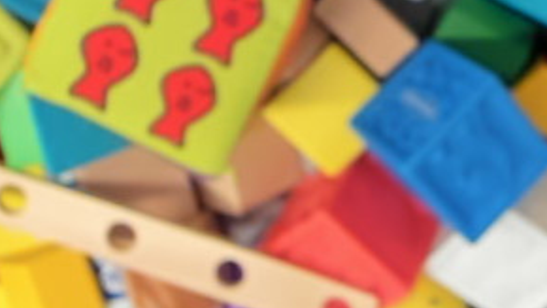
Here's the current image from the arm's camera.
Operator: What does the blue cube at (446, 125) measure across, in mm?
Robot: Close to 53mm.
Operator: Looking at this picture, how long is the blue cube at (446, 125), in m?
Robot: Looks like 0.075m.
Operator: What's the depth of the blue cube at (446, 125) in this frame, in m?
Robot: About 0.373m from the camera.
